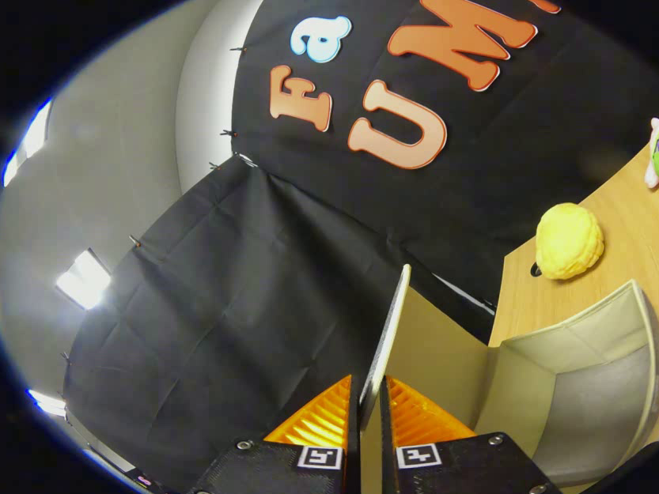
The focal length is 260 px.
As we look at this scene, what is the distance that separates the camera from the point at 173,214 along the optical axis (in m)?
1.02

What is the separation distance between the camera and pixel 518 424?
0.15m

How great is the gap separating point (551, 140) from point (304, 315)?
3.096 ft

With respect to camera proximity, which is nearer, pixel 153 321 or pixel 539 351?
pixel 539 351

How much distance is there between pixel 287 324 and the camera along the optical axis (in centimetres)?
80.2

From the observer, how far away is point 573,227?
0.994ft

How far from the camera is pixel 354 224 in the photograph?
1.03 m

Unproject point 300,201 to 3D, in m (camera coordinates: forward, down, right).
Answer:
(1.085, -0.224, -0.127)

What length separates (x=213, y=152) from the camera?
4.931 ft

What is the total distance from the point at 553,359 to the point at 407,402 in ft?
0.79

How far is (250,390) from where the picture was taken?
0.68 m

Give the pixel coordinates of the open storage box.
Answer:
(590, 369)

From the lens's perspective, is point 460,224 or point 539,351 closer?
point 539,351

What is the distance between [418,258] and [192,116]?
5.874 feet

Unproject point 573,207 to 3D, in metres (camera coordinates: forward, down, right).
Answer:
(0.326, -0.105, 0.457)

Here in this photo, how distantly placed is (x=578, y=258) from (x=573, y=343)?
9.31 inches

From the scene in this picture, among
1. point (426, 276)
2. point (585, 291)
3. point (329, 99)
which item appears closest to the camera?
point (585, 291)

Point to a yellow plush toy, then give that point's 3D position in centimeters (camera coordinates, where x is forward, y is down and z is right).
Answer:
[569,241], at (30.6, -2.4, 40.8)

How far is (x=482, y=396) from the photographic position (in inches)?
6.51
